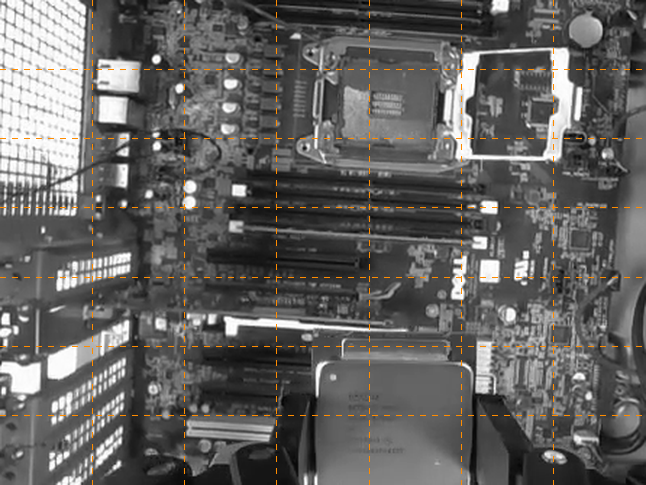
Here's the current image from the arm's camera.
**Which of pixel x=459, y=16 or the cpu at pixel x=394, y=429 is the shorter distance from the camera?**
the cpu at pixel x=394, y=429

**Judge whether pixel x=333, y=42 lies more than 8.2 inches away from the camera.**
yes

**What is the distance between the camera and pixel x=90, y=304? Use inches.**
11.3 inches

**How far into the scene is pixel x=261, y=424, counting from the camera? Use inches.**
13.3 inches

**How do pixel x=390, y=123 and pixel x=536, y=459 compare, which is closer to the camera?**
pixel x=536, y=459

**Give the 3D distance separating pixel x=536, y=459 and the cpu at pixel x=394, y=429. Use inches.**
2.1 inches

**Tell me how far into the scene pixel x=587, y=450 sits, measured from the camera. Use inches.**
13.4 inches

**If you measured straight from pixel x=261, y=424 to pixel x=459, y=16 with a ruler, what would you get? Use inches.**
10.5 inches

